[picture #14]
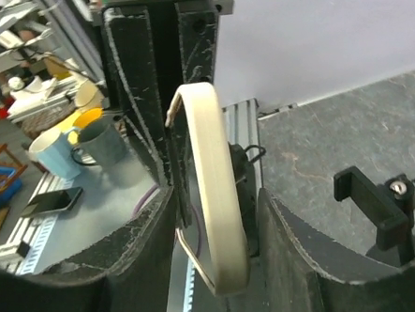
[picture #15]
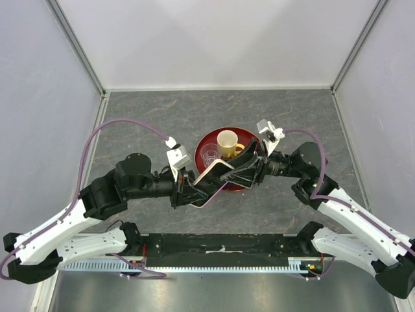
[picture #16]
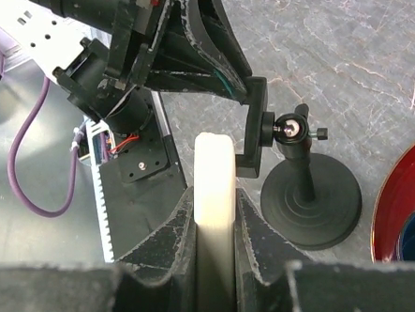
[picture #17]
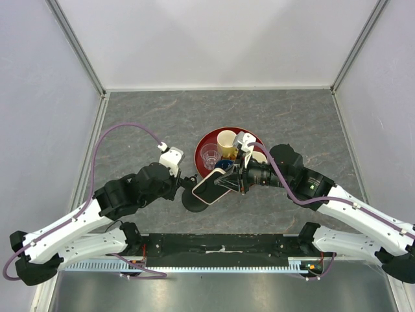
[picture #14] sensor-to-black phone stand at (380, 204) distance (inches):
12.1
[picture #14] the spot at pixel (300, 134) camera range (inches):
27.2
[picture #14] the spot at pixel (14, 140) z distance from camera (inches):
134.8
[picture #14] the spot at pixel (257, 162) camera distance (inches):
26.9
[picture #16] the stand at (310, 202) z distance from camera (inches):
16.0
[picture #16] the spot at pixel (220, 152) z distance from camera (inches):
4.2
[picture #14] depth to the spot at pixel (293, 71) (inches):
31.1
